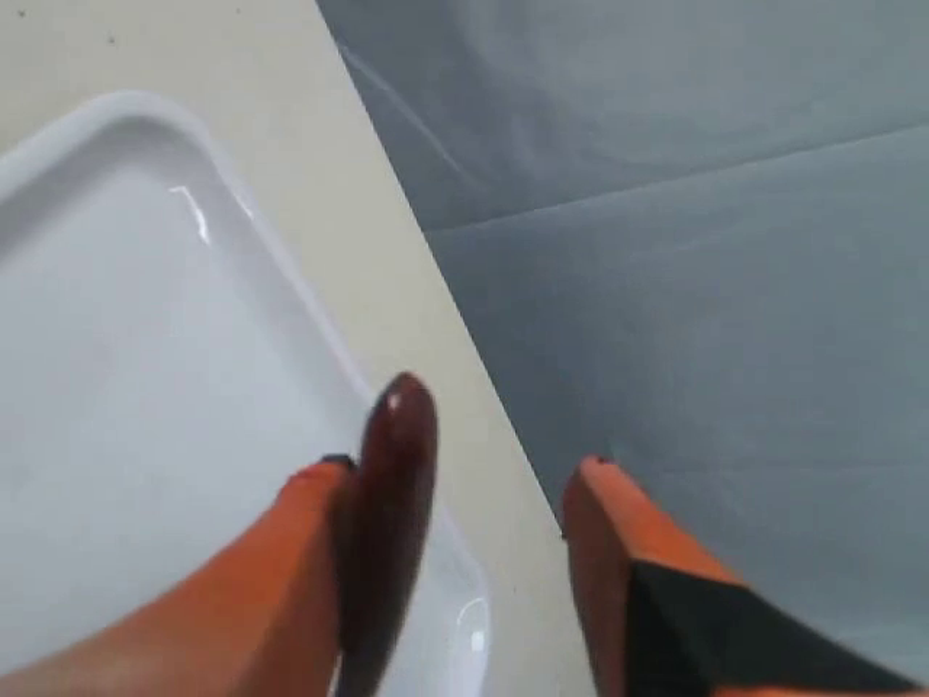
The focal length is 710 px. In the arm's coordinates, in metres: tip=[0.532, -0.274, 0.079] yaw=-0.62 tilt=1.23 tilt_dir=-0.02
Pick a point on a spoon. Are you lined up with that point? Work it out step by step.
Spoon: at (388, 501)
Where the gripper would land, going straight down: (86, 498)
Gap right in the picture ≈ -0.019 m (as if seen from straight overhead; perspective puts the point's pixel right of the landing spot)
Gap up in the picture ≈ 0.001 m
Picture right, in the arm's axes = (cos(yaw), sin(yaw)) = (cos(-0.62), sin(-0.62)) = (0.814, -0.581)
Picture up, in the arm's axes = (-sin(yaw), cos(yaw)) = (0.581, 0.814)
Move = gap right × picture right + gap up × picture up = -0.019 × (0.814, -0.581) + 0.001 × (0.581, 0.814) = (-0.015, 0.012) m
Goal = tip + move = (0.532, -0.274) + (-0.015, 0.012) = (0.517, -0.262) m
Distance to move = √((-0.015)² + 0.012²) = 0.019 m
Lined up (within 0.02 m)? 0.019 < 0.02, so yes
